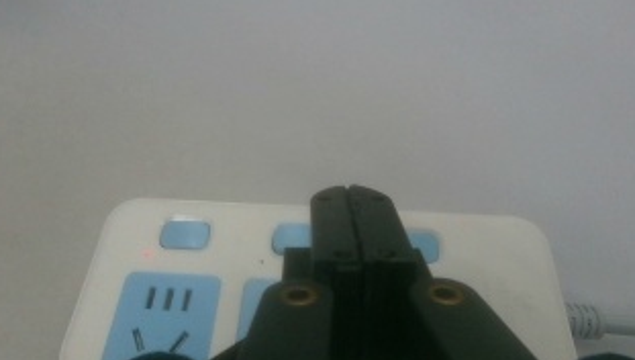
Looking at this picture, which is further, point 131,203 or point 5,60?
point 5,60

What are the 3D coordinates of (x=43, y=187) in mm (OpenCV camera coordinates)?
(-132, 3, 209)

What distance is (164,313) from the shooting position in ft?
0.48

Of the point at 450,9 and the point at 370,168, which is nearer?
the point at 370,168

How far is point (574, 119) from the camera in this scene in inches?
9.41

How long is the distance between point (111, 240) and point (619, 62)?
0.29m

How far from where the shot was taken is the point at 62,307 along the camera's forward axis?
17.6 centimetres

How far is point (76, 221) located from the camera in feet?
0.65

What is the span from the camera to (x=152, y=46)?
26.9 cm

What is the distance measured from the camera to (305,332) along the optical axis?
0.06 metres

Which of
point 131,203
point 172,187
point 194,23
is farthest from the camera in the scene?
point 194,23

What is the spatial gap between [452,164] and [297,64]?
0.11m

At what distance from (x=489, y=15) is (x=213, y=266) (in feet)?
0.79

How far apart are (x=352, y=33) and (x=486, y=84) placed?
0.282 ft

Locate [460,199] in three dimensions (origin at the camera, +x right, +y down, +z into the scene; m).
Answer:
(0.067, 0.009, 0.210)

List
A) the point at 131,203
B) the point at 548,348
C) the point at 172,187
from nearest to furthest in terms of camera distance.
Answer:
1. the point at 548,348
2. the point at 131,203
3. the point at 172,187

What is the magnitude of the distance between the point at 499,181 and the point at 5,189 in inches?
9.36

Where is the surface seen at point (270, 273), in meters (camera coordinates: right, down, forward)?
(-0.016, 0.033, 0.155)

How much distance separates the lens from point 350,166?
0.721 feet

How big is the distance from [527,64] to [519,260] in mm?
151

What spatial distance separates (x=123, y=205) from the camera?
6.75 inches

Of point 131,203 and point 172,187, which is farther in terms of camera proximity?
point 172,187

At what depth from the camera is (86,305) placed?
14.8 cm
